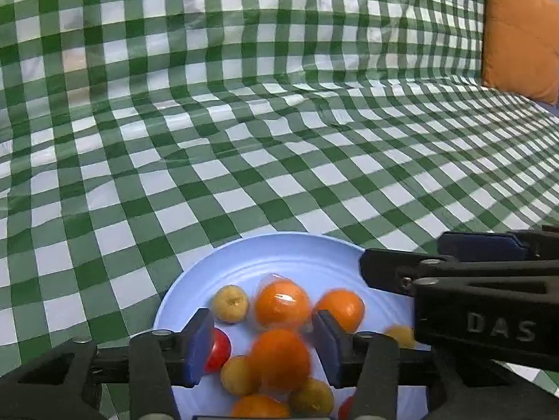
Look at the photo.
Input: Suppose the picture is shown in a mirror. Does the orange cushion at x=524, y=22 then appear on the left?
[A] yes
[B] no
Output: [A]
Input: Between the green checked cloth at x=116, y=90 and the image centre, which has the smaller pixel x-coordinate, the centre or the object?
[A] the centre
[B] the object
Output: [B]
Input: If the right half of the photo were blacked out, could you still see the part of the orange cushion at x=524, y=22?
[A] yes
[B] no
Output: [B]
